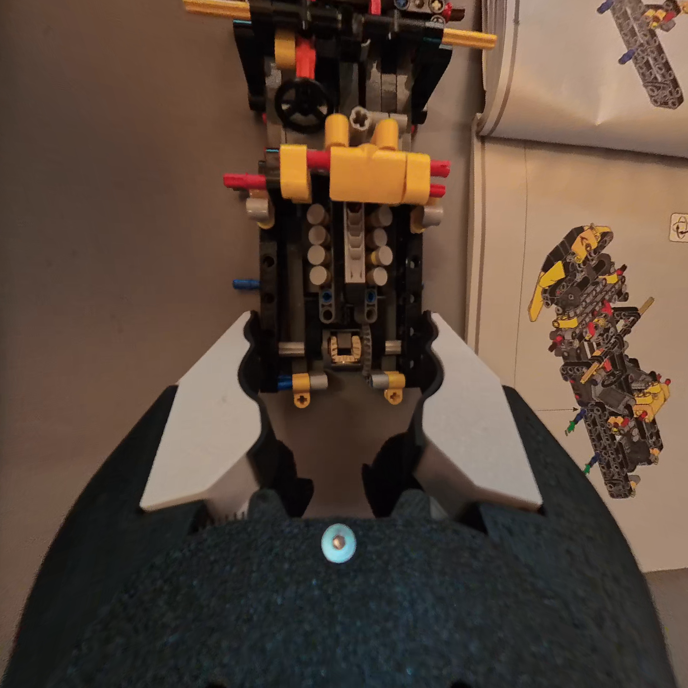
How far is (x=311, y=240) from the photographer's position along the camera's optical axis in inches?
4.75

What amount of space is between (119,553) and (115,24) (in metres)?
0.218

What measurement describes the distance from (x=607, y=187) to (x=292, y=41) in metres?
0.182

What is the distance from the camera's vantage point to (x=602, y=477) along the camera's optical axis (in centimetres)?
17.9

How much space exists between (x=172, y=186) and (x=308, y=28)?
90 millimetres

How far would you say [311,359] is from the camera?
0.465 feet

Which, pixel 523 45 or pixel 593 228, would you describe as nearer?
pixel 523 45

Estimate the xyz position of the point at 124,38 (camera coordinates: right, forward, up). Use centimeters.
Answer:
(-10.5, 13.8, 14.6)

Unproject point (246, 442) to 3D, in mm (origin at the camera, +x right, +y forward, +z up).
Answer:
(-24, 71, -24)

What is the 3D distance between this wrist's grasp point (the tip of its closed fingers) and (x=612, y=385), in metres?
0.171

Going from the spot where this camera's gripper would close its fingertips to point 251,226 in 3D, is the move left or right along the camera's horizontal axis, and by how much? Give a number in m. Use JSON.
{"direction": "left", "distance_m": 0.047}

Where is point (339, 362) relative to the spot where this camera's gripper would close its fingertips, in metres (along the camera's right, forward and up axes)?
(-0.001, -0.016, -0.024)

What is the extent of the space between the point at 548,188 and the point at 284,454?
0.684 feet

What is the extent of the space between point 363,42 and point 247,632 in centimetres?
17.6

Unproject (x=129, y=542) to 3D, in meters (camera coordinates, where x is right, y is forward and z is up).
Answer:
(-0.040, 0.053, -0.037)

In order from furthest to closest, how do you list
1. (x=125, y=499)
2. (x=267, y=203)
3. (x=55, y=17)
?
(x=55, y=17), (x=267, y=203), (x=125, y=499)

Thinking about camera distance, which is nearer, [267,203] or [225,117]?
[267,203]

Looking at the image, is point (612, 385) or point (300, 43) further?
point (612, 385)

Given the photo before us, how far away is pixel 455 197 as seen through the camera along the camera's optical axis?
0.161 meters

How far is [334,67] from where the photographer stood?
119mm

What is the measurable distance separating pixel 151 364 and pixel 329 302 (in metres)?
0.099

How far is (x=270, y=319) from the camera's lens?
129 mm

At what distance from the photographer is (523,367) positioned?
169 millimetres

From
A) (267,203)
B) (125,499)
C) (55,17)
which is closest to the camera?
(125,499)

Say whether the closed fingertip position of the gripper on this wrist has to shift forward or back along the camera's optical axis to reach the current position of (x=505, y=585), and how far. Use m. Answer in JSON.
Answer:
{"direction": "back", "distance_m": 0.108}

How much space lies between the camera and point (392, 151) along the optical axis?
9.8cm

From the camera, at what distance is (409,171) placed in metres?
0.097
